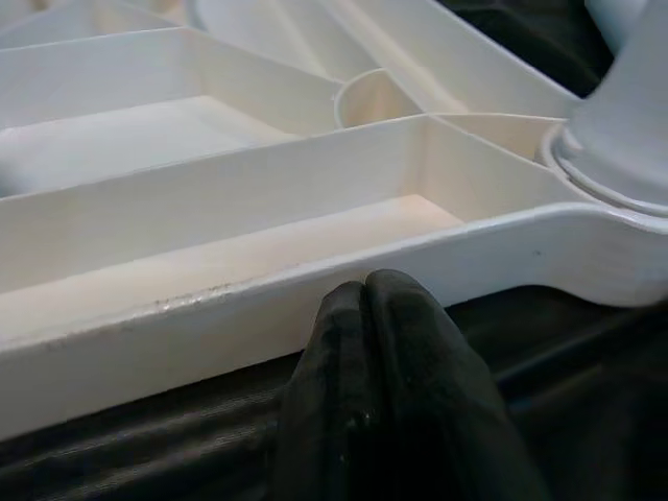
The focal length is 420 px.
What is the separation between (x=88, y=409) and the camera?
9.9 centimetres

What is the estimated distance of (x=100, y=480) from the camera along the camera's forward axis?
0.303 ft

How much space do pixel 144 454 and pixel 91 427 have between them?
0.01 metres

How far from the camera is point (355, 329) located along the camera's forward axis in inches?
2.76

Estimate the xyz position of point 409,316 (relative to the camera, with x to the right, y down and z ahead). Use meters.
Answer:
(0.012, 0.012, 0.069)

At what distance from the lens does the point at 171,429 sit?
101 millimetres

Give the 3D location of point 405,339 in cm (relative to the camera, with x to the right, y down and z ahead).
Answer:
(1.1, 1.5, 6.6)

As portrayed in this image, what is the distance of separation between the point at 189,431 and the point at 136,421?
13mm

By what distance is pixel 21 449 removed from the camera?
96 mm

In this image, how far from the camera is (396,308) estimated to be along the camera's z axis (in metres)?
0.07

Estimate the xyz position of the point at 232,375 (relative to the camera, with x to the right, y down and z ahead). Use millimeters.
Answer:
(-27, 34, 110)

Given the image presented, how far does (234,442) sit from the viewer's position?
9.9 centimetres

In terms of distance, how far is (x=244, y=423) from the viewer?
0.10 m

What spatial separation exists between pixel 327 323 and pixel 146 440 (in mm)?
59

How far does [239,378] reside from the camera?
109 millimetres
